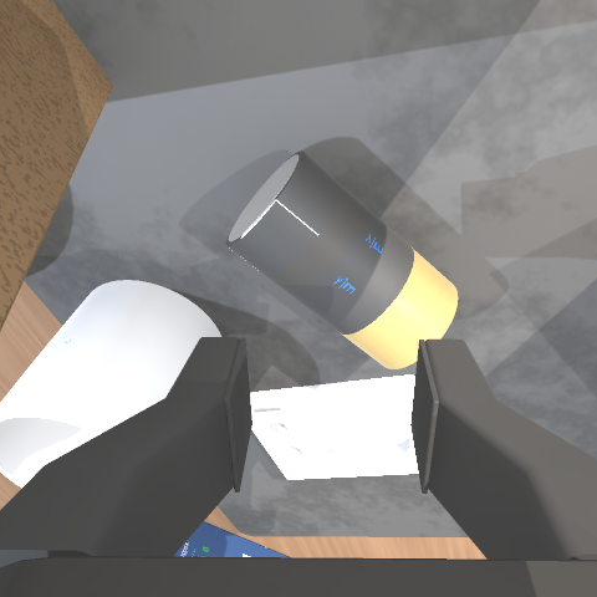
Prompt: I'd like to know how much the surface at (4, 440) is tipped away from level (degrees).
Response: around 89°

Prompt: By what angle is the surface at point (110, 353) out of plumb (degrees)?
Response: around 2°

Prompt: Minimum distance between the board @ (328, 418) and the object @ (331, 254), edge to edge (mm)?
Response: around 33 mm

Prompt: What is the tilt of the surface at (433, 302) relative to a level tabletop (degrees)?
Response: around 63°

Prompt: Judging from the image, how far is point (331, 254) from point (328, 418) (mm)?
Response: around 98 mm

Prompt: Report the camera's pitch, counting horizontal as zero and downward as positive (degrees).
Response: around 46°

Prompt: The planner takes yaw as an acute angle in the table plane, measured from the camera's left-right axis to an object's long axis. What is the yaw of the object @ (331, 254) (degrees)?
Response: around 39°

